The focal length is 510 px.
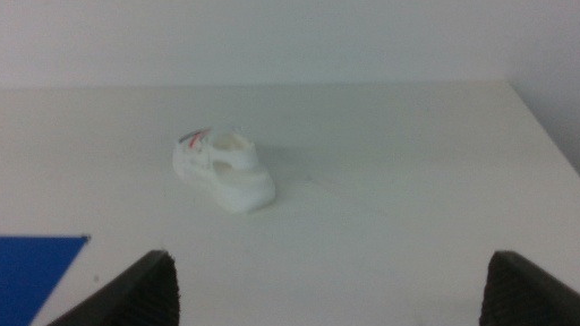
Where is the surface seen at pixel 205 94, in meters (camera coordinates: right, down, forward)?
(-0.108, -0.088, 0.656)

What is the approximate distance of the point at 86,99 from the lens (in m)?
0.671

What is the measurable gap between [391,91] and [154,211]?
337 mm

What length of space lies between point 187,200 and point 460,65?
0.379m

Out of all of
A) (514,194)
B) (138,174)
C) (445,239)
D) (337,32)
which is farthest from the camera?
(337,32)

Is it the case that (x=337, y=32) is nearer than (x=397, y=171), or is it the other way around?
(x=397, y=171)

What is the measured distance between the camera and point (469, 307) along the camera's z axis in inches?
12.43

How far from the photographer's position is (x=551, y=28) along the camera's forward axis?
1.955ft

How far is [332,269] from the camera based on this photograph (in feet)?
1.160

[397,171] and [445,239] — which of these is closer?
[445,239]

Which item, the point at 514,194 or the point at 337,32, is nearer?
the point at 514,194

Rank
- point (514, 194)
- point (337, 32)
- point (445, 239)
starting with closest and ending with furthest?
point (445, 239)
point (514, 194)
point (337, 32)

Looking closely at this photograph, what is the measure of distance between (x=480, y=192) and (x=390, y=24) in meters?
0.262

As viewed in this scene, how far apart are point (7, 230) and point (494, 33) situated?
54.6 centimetres

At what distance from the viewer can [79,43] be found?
62.6 centimetres

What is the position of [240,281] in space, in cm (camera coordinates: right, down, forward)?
(-3.3, 8.0, 35.1)

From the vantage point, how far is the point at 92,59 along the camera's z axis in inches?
25.00

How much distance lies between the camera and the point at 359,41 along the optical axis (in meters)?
0.613

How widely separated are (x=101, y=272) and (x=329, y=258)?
162 millimetres

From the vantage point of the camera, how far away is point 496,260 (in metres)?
0.112

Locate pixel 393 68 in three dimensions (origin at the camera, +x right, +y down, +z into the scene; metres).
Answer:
(0.128, -0.117, 0.629)

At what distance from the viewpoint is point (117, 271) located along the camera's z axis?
14.52 inches
